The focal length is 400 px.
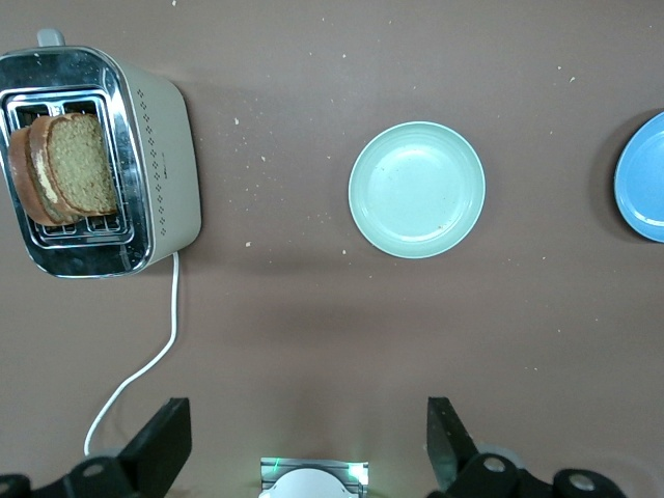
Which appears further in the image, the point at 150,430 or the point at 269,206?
the point at 269,206

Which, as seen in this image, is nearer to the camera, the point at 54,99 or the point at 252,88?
the point at 54,99

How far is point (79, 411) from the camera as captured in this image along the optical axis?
0.712m

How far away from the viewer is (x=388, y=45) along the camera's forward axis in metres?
0.558

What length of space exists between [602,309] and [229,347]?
1.997ft

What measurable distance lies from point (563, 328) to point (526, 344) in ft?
0.211

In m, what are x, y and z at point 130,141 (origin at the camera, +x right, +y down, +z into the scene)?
(-0.219, -0.119, 0.426)

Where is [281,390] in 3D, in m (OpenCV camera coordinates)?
(-0.092, 0.236, 0.690)

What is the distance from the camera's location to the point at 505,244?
0.618 m

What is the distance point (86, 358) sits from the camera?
0.686 metres

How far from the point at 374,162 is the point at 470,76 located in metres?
0.180

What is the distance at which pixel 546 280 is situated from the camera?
2.066ft

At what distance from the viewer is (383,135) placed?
22.37 inches

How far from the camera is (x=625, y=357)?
65.6cm

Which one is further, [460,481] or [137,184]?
[137,184]

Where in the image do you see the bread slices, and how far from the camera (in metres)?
[68, 166], 0.404 metres

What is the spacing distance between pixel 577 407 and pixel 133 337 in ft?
2.504

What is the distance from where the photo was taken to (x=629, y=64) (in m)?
0.554
